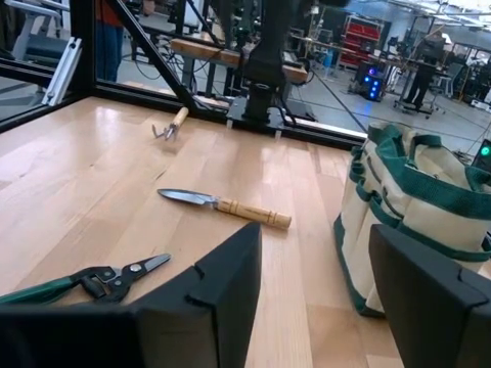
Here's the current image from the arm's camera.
- Should someone who says the wooden handle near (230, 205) appears right of the gripper in the wrist camera view be corrected?
- yes
- In the camera view, is neither 'the gripper is left of the wooden handle' nor 'the wooden handle is right of the gripper' false?
- no
- If the image were rotated 180 degrees, which side would the bag near (416, 192) be on, right or left?
- left
- If the bag near (416, 192) were pushed to the right in the image, would it end up nearer the photo's centre?
- no
